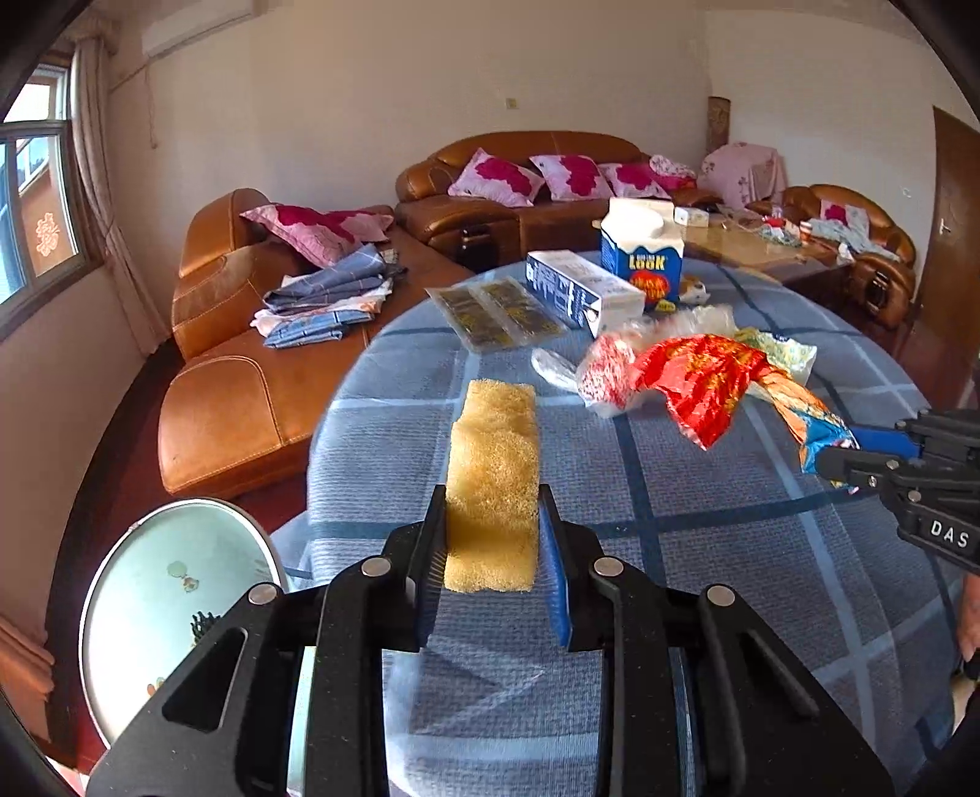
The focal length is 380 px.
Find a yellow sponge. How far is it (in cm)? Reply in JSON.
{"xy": [491, 480], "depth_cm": 11.4}
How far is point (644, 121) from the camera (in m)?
2.531
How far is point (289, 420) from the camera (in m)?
0.742
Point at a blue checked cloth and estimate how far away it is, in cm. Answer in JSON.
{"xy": [488, 712], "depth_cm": 10.7}
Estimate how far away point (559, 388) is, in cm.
26.9
